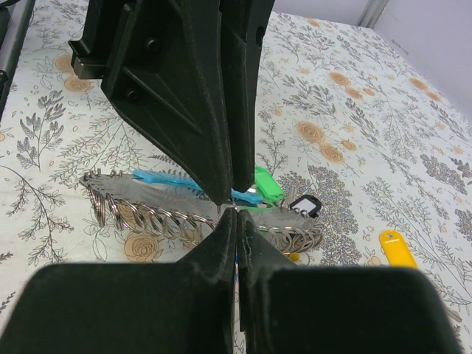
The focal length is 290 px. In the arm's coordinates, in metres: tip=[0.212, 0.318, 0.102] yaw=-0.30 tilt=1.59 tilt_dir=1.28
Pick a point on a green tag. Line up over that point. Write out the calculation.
Green tag: pixel (271, 191)
Going straight down, the gripper lands at: (206, 285)
Gap right in the picture ~ 0.053 m
Gap up in the picture ~ 0.092 m
Picture right, in the arm's axes = (cos(yaw), sin(yaw)) = (cos(-0.30), sin(-0.30)) = (0.955, -0.296)
Picture up, in the arm's axes = (-sin(yaw), cos(yaw)) = (0.296, 0.955)
Move = gap right * picture right + gap up * picture up = 0.053 * (0.955, -0.296) + 0.092 * (0.296, 0.955) = (0.078, 0.072) m
Goal = tip + move = (0.212, 0.318) + (0.078, 0.072) = (0.290, 0.390) m
Length of the move = sqrt(0.078**2 + 0.072**2) = 0.106 m
Lined up before moving (within 0.02 m)? 0.106 >= 0.02, so no
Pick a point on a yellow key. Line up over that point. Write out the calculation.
Yellow key: pixel (394, 245)
Going straight down, the gripper lands at: (206, 285)
Gap right in the picture ~ 0.181 m
Gap up in the picture ~ 0.055 m
Picture right, in the arm's axes = (cos(yaw), sin(yaw)) = (cos(-0.30), sin(-0.30)) = (0.955, -0.296)
Picture up, in the arm's axes = (-sin(yaw), cos(yaw)) = (0.296, 0.955)
Move = gap right * picture right + gap up * picture up = 0.181 * (0.955, -0.296) + 0.055 * (0.296, 0.955) = (0.189, -0.001) m
Goal = tip + move = (0.212, 0.318) + (0.189, -0.001) = (0.401, 0.317) m
Length of the move = sqrt(0.189**2 + (-0.001)**2) = 0.189 m
Lined up before moving (within 0.02 m)? 0.189 >= 0.02, so no
